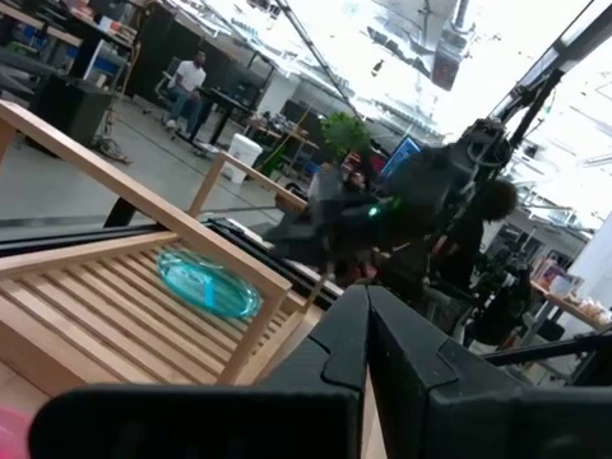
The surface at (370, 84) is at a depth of 5.472 metres.
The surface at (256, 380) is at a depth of 0.453 metres.
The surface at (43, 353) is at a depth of 0.316 metres.
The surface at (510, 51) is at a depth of 4.448 metres.
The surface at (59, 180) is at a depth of 2.978 metres.
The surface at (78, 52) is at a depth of 3.848 metres.
